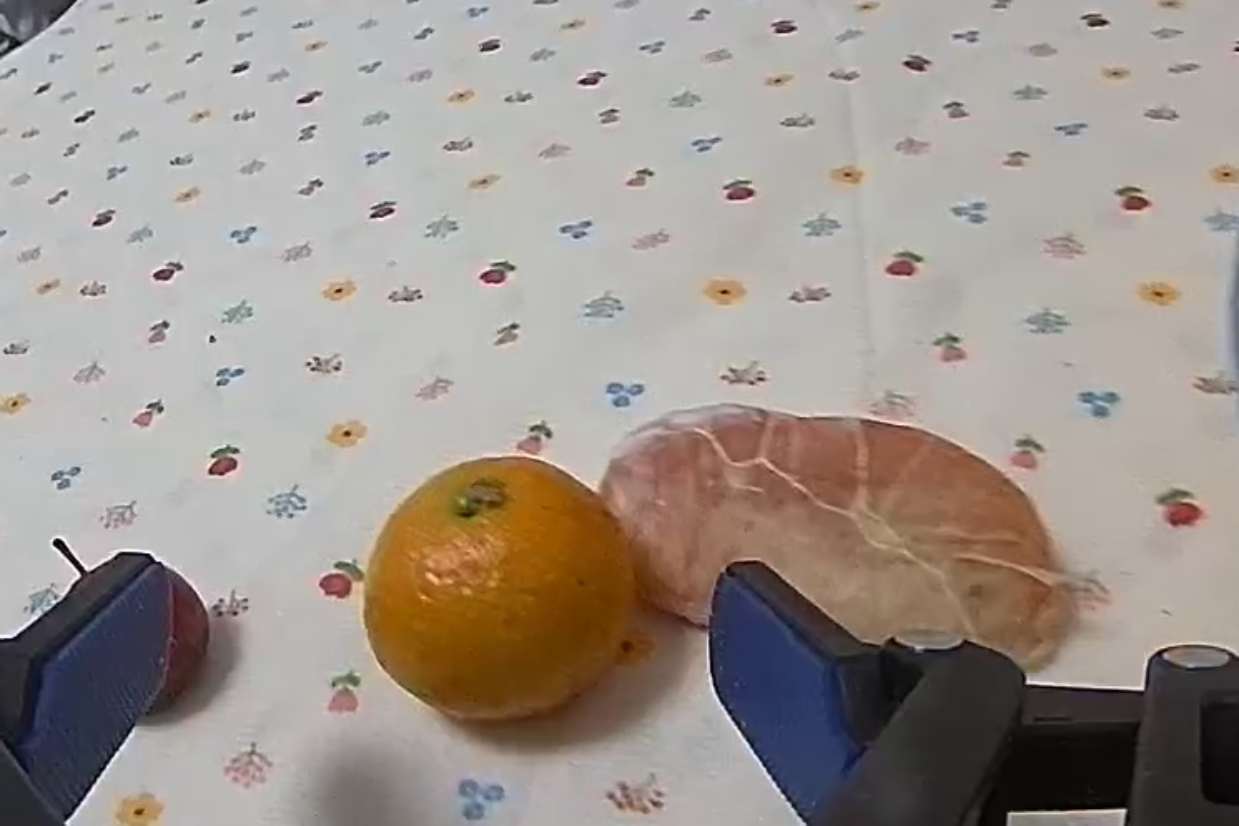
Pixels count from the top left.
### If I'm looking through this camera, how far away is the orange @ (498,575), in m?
about 0.166 m

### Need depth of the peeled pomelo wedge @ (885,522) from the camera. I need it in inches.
about 6.6 in

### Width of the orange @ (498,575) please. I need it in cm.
about 3.9 cm

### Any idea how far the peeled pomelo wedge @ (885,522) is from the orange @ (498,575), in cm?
about 5.6 cm

